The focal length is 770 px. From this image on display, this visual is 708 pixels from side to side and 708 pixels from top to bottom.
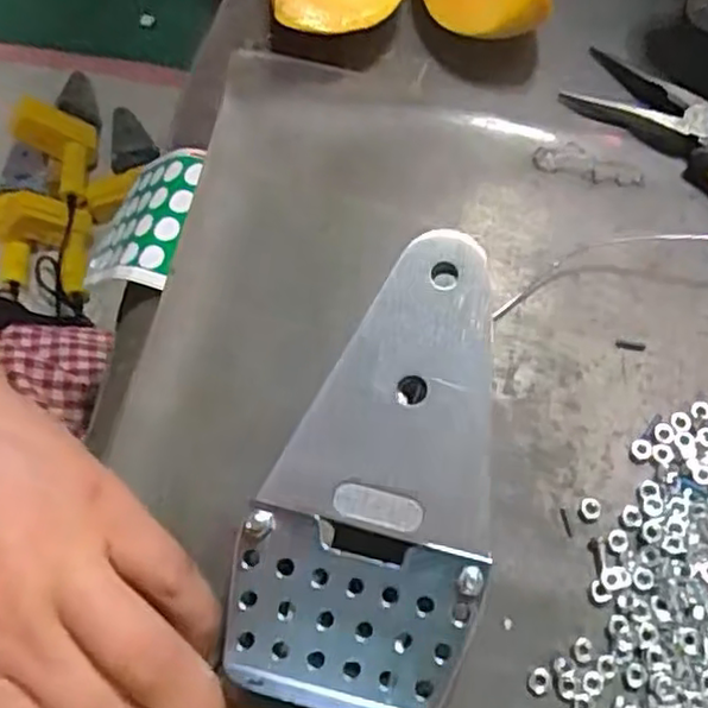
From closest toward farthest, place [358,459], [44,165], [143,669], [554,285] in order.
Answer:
[143,669]
[358,459]
[554,285]
[44,165]

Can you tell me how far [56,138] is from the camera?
117.6 cm

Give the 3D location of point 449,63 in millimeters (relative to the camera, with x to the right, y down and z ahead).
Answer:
(41, -122, 326)

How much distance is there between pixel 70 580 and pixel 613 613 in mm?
162

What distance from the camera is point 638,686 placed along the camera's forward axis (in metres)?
0.232

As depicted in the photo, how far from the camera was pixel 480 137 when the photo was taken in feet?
0.988

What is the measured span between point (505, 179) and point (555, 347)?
0.073 m

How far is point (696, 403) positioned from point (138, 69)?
3.904 feet

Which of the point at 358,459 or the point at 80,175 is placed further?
the point at 80,175

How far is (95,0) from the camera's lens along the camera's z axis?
4.852ft

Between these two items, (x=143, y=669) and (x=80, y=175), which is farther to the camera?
(x=80, y=175)

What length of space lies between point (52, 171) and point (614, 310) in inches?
42.58

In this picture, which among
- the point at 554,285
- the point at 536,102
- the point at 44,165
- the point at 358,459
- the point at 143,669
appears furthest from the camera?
the point at 44,165

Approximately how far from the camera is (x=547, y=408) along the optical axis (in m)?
0.269

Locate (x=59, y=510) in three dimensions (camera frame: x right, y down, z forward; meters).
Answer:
(-0.079, 0.043, 0.217)

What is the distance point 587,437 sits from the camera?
26.5cm

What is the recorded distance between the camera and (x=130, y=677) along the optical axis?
7.77 inches

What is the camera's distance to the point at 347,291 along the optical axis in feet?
0.950

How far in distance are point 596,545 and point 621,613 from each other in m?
0.023

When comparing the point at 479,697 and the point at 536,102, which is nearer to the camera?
the point at 479,697

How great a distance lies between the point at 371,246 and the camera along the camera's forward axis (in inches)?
11.63

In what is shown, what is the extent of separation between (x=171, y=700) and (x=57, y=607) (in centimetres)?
3.7

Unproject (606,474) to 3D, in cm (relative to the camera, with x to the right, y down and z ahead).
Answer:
(8.8, 4.2, 26.0)
